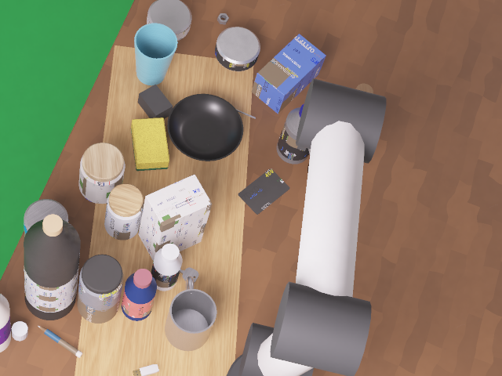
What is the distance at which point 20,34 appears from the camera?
3.474 m

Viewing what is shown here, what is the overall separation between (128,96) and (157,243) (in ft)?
1.134

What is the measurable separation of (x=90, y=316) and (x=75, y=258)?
0.198m

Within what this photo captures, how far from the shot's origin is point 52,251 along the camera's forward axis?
193.4 cm

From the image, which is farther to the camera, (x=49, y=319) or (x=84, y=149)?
(x=84, y=149)

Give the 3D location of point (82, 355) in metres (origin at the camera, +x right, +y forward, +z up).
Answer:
(-0.285, 2.144, -0.284)

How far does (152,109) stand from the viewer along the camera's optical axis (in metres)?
2.331

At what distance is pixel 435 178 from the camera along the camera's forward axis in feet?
7.874

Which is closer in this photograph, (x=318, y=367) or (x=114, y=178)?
(x=318, y=367)

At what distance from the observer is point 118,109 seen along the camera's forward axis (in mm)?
2359

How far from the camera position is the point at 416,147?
2423 millimetres

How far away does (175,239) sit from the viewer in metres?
2.181

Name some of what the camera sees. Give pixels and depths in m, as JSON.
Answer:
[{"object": "card", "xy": [263, 191], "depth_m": 2.330}]

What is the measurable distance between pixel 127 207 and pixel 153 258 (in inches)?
5.02

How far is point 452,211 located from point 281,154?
1.112ft

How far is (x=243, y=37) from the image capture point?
2.429 meters

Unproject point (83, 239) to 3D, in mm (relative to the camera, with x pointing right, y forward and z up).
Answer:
(-296, 2236, -91)

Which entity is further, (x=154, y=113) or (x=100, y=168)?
(x=154, y=113)
